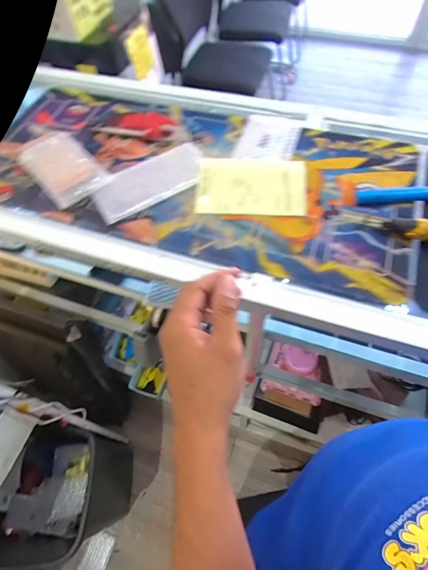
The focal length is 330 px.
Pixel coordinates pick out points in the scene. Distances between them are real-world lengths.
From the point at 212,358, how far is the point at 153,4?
155.5 centimetres

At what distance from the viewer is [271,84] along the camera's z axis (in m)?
1.811

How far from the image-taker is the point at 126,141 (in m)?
0.543

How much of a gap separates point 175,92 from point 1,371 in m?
1.075

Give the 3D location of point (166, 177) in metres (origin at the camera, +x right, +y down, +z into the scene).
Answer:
(-0.070, -0.158, 0.493)

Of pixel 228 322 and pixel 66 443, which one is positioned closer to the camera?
pixel 228 322

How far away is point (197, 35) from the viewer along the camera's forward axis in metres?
1.526

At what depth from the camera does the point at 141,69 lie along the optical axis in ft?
2.909

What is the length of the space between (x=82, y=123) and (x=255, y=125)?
0.960 feet

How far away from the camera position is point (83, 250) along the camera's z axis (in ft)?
1.443

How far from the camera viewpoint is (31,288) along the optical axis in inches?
36.89

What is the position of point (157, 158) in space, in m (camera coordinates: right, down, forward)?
(-0.088, -0.198, 0.522)

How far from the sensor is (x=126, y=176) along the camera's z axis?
19.51 inches

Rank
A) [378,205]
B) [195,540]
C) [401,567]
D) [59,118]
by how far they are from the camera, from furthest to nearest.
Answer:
[59,118] > [378,205] > [195,540] > [401,567]

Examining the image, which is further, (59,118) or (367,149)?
(59,118)

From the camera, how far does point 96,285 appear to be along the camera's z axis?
2.191ft

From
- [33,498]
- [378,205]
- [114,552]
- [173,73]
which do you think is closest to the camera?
[378,205]

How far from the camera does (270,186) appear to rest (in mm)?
468

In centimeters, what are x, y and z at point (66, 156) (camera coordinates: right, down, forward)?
(-23.0, -20.1, 52.1)

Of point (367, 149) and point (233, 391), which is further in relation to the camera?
point (367, 149)

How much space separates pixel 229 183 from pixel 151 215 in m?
0.118

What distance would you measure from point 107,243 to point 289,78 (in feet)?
7.046

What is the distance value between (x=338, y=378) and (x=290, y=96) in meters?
1.997
